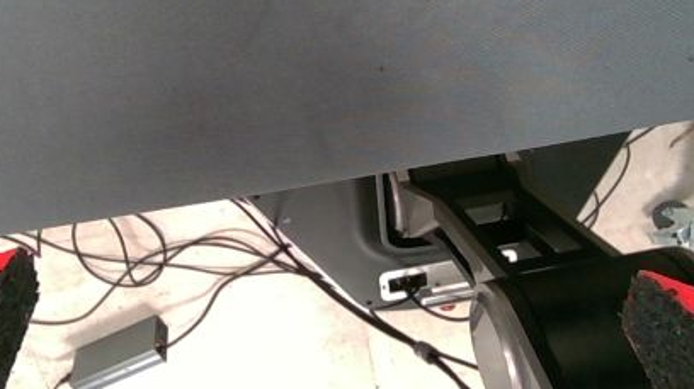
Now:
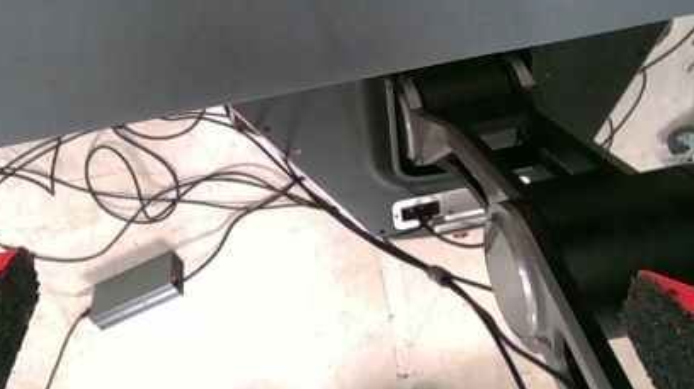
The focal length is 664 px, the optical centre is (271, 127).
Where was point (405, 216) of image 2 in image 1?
[392, 287]
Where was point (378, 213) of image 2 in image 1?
[365, 283]
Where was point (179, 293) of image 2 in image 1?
[162, 359]
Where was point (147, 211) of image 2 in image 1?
[133, 274]
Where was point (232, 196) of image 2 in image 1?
[219, 261]
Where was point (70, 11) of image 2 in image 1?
[76, 112]
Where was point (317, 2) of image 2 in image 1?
[309, 109]
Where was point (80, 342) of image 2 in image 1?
out of view
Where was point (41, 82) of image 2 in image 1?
[44, 177]
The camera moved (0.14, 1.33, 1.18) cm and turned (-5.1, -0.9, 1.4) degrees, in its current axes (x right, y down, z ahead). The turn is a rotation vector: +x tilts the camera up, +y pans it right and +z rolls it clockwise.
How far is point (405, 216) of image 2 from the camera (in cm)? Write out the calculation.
Same point in image 1: (392, 287)
Lens distortion: small
Corrected for the turn = (392, 287) rotated by (5.1, 0.9, -1.4) degrees = (404, 223)
Shift in y = 223 - 216 = 7 px, too small to triangulate
Estimated depth ≈ 101.4 cm
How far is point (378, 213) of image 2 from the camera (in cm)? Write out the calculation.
Same point in image 1: (365, 283)
Lens distortion: small
Corrected for the turn = (365, 283) rotated by (5.1, 0.9, -1.4) degrees = (377, 220)
Shift in y = 220 - 213 = 7 px, too small to triangulate
Estimated depth ≈ 100.8 cm
